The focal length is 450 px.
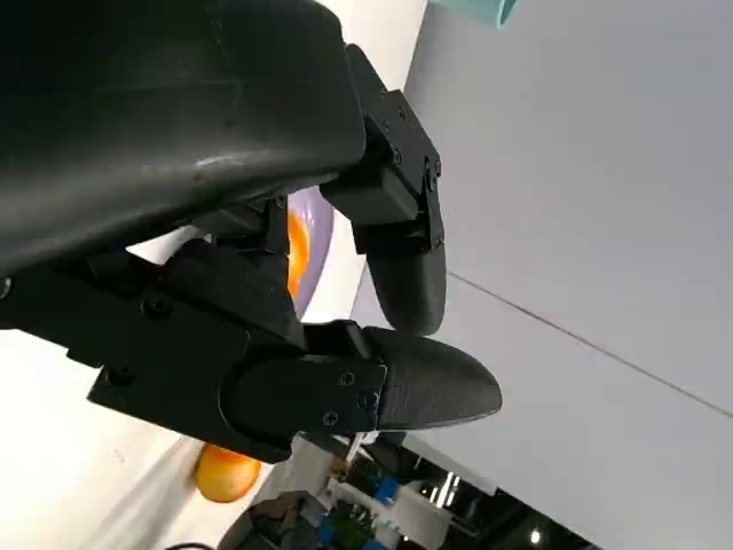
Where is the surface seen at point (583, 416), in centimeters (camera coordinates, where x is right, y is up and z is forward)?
(32.6, -21.7, 69.4)

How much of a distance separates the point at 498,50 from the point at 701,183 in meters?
0.286

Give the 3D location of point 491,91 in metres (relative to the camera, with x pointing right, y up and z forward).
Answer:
(0.149, 0.233, 0.561)

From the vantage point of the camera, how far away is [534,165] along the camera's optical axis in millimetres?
584

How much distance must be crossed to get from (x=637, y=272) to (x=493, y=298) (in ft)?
0.626

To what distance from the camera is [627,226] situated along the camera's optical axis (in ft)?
1.898

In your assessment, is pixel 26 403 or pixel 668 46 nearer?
pixel 26 403

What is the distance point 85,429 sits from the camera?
9.45 inches

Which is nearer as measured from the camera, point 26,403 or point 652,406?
point 26,403

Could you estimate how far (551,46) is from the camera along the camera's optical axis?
0.520 meters

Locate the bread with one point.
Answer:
(296, 258)

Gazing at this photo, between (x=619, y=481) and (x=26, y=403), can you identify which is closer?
(x=26, y=403)

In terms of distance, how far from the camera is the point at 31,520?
0.756 ft

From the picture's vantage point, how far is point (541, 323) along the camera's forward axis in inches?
25.60

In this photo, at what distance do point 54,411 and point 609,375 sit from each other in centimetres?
67.3

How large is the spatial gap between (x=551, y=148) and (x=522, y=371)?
333 millimetres

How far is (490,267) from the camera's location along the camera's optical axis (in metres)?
0.639

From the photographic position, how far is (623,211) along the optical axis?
1.880 feet
